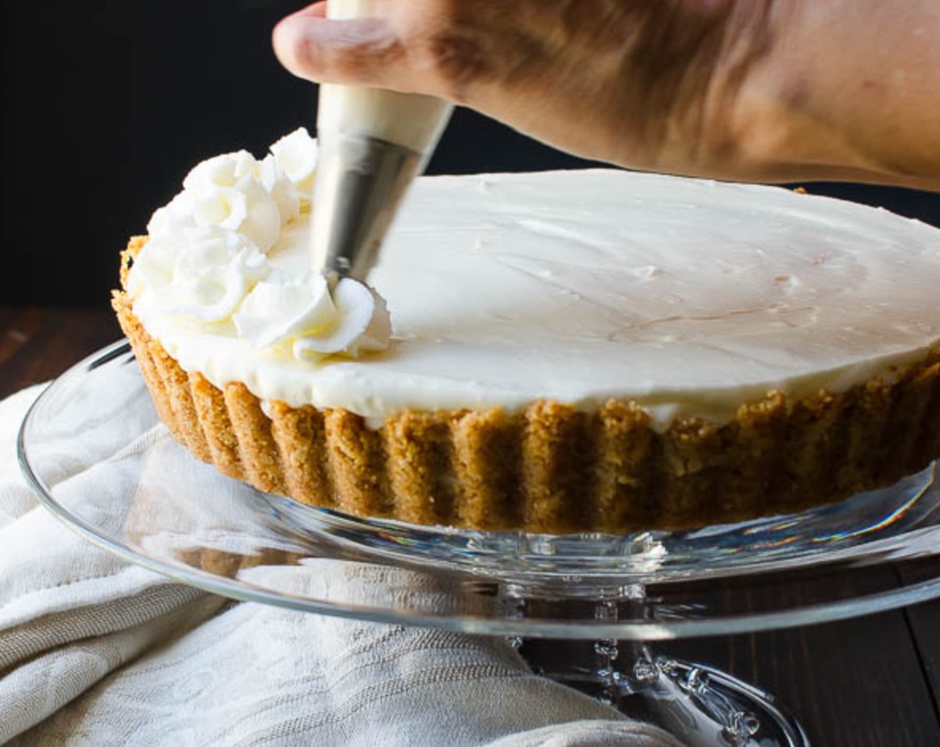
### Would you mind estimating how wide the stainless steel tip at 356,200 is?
I'd put it at 2.5 cm.

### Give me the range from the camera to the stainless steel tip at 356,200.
Maybe 67.0 cm.

